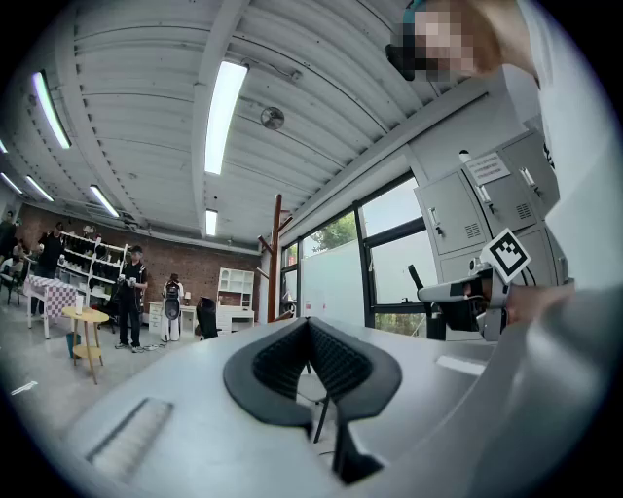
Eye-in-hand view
Work out how much farther the spot at pixel (x=196, y=193) lies from the camera than the spot at pixel (x=203, y=315) does.
Options: 0.91 m | 0.63 m | 0.44 m
Answer:
0.44 m
farther from camera: the spot at pixel (x=359, y=272) or the spot at pixel (x=447, y=245)?
Options: the spot at pixel (x=447, y=245) | the spot at pixel (x=359, y=272)
Answer:
the spot at pixel (x=359, y=272)
Estimate, in the real 3D scene, the distance from the spot at pixel (x=260, y=181) to the spot at pixel (x=196, y=193).
Options: 0.58 m | 1.14 m
Answer:
1.14 m
